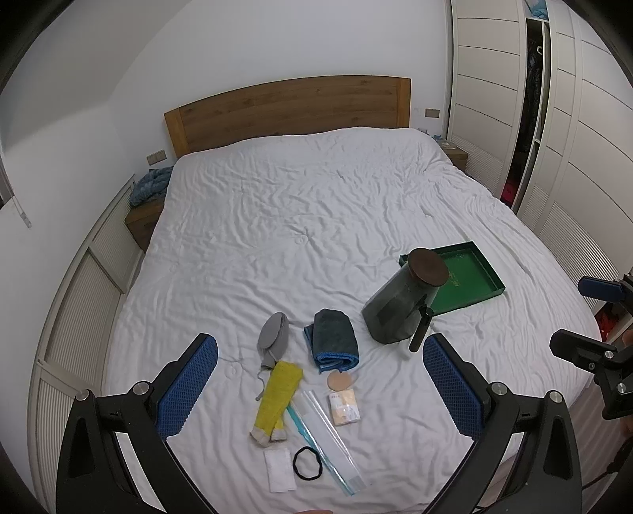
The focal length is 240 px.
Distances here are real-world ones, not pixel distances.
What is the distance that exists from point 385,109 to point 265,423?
2012mm

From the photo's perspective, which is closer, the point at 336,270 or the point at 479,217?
the point at 336,270

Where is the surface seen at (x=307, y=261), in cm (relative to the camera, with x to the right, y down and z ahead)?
(-3.1, -1.9, 73.7)

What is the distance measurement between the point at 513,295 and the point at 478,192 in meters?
0.613

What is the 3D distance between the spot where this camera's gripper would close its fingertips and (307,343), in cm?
45.7

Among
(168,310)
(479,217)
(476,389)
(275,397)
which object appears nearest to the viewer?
(476,389)

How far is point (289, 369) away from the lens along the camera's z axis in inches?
19.46

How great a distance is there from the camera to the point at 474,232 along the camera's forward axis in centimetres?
77.5

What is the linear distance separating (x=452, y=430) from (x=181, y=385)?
54.3 centimetres

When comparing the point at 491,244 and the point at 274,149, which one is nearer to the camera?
the point at 491,244

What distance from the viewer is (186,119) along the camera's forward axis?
4.237 feet

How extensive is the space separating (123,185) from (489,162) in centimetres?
284.3

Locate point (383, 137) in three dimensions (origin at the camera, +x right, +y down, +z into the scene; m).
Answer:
(0.403, -0.795, 1.290)

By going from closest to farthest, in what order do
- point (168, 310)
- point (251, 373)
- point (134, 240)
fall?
point (251, 373) < point (168, 310) < point (134, 240)

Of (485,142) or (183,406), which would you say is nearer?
(183,406)

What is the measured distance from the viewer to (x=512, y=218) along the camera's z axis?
80.3 centimetres

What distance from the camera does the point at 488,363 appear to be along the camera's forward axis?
459mm

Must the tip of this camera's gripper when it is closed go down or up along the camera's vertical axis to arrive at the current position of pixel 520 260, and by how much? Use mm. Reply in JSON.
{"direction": "up", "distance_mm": 60}

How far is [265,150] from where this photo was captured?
1257mm

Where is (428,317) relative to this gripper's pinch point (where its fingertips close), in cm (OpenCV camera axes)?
(21.7, 6.3, 30.4)

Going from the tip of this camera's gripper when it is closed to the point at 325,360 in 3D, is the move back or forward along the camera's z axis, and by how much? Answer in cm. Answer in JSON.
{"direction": "forward", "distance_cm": 37.4}

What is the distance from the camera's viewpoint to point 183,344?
561 mm

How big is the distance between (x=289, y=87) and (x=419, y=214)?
1.272m

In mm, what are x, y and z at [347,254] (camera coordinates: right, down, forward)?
(93, -41, 742)

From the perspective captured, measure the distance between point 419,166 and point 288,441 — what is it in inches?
52.75

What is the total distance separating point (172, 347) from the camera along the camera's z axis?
0.551 meters

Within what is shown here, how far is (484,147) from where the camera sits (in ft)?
4.663
